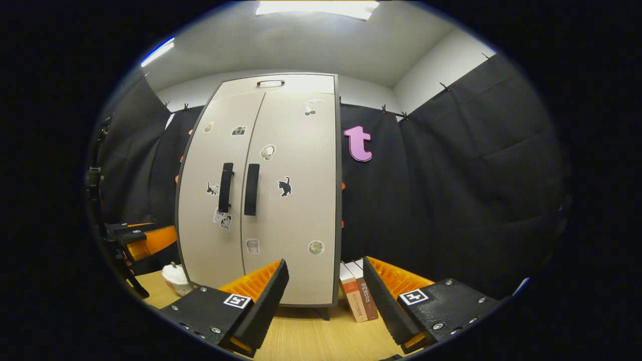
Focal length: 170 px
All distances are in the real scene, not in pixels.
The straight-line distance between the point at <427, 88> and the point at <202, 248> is 2.132 m.
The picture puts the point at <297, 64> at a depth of 1.438 m.
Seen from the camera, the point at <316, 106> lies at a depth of 0.497 m.
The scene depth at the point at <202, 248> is 0.360 m.
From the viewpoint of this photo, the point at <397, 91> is 1.628 m away.
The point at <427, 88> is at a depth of 1.102 m.
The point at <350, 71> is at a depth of 1.569 m.
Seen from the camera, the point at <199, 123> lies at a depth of 0.430 m.
